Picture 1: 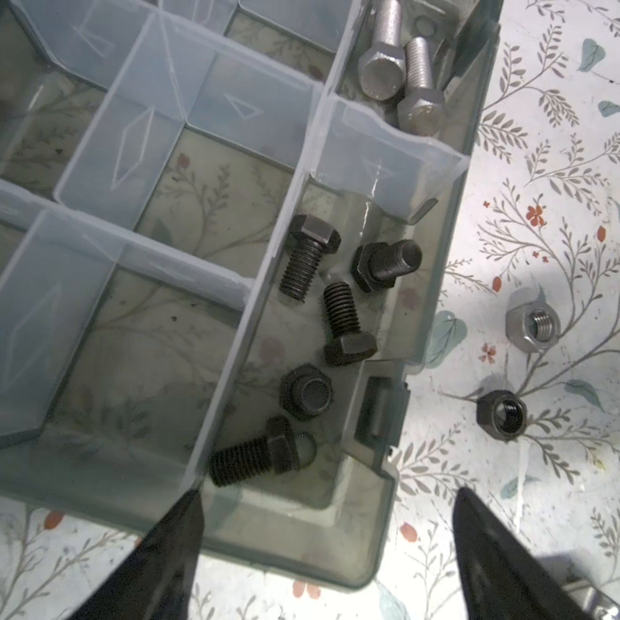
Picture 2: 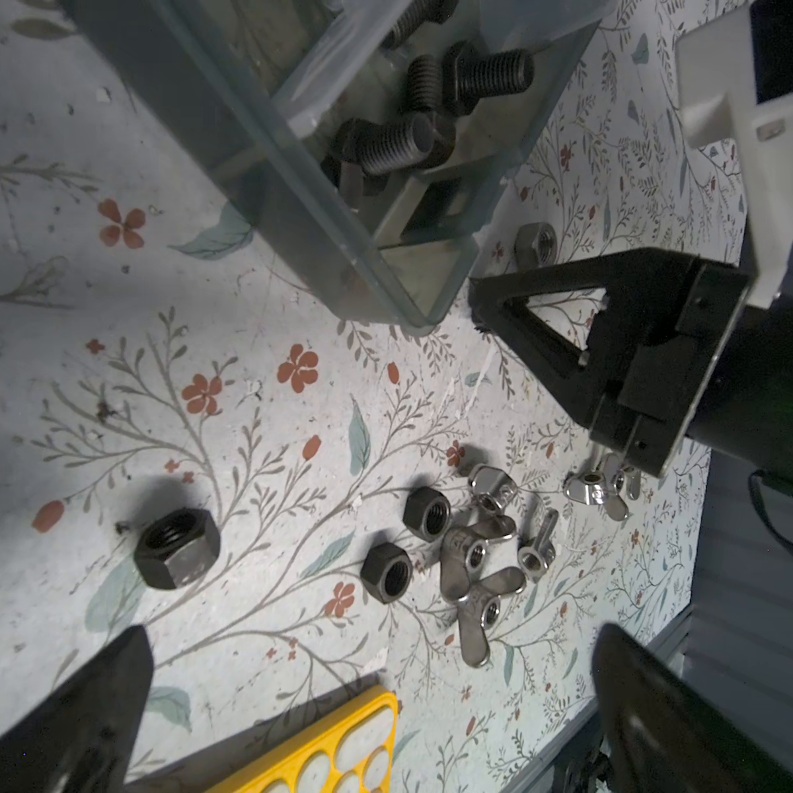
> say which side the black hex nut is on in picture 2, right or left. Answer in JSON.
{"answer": "left"}
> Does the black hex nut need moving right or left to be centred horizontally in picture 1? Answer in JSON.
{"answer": "left"}
